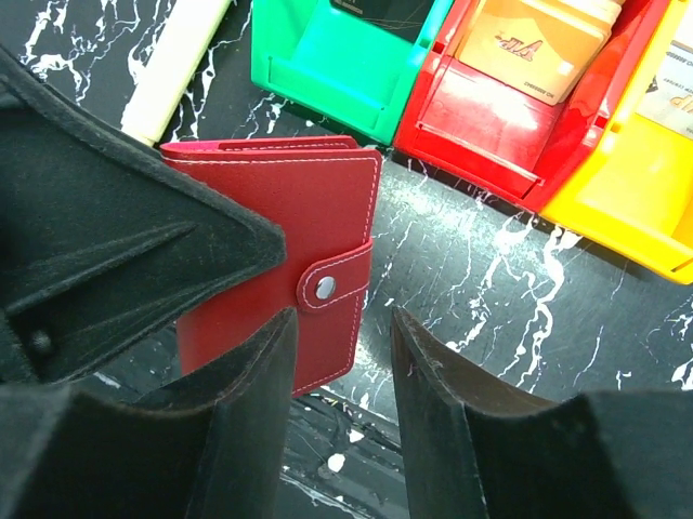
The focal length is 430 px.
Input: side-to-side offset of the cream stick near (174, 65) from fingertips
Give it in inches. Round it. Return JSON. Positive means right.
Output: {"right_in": -5}
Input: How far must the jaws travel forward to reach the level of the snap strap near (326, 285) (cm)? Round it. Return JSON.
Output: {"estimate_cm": 2}
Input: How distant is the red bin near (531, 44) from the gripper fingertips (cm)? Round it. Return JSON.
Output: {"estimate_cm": 28}
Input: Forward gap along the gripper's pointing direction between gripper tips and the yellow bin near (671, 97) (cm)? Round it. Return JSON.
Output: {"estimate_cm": 21}
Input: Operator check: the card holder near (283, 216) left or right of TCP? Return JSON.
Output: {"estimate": "left"}
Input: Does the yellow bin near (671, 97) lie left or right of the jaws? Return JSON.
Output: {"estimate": "right"}
